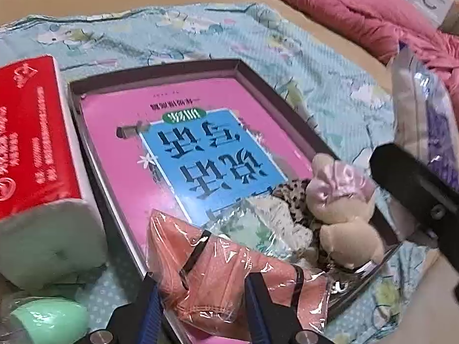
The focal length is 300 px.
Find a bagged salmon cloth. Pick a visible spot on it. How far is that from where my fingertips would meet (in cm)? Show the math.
Where the fingertips would meet: at (205, 282), depth ≈ 13.1 cm
Bagged salmon cloth: at (227, 282), depth ≈ 12.0 cm
Ahead = object depth - fingertip depth = 12.0 - 13.1 = -1.1 cm
Right of the fingertips ≈ 0.9 cm
Down from the fingertips ≈ -0.3 cm
Straight-line distance = sqrt(ahead^2 + right^2 + down^2) = sqrt((-1.1)^2 + 0.9^2 + (-0.3)^2) = 1.5 cm
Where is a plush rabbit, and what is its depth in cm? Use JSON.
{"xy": [343, 209], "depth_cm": 22.0}
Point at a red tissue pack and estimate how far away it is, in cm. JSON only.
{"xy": [28, 155], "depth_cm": 15.4}
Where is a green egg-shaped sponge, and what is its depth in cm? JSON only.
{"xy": [52, 318], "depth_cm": 15.8}
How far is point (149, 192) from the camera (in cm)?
25.1
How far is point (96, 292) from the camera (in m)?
0.20
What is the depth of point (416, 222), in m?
0.10
